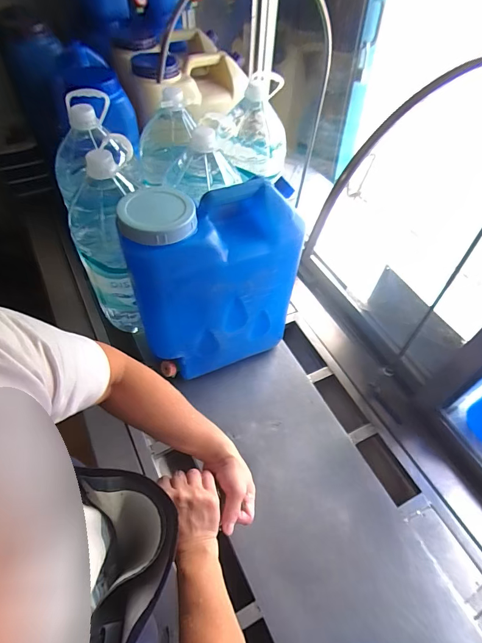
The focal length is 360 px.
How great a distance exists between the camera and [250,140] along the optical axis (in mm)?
1052

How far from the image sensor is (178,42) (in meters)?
1.046

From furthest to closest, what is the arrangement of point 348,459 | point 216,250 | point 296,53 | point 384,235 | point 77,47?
1. point 384,235
2. point 296,53
3. point 77,47
4. point 348,459
5. point 216,250

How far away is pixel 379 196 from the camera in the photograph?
78.49 inches

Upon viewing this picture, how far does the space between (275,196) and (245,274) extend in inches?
5.52

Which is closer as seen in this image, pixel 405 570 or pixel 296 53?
pixel 405 570

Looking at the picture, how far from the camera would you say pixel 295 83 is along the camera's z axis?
3.813 ft

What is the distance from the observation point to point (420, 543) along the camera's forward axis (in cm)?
65.8

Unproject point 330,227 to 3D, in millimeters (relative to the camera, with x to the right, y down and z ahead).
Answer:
(535, -555, 2186)

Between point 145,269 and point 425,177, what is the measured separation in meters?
1.806

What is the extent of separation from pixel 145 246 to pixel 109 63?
0.686 metres

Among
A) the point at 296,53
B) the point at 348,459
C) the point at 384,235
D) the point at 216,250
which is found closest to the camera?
the point at 216,250

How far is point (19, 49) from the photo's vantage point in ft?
2.780

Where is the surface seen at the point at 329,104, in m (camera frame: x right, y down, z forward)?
(0.273, -0.664, 1.158)

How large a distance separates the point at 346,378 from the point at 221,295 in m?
0.406

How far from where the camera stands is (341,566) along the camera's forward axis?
24.78 inches

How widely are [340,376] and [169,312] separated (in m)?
0.463

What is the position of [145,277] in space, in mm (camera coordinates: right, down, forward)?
(-157, -70, 600)

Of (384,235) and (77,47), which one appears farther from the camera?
(384,235)

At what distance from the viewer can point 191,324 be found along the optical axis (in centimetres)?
69.6

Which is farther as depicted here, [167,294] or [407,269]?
[407,269]

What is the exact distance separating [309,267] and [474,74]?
1.070m

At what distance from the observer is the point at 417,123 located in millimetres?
1637
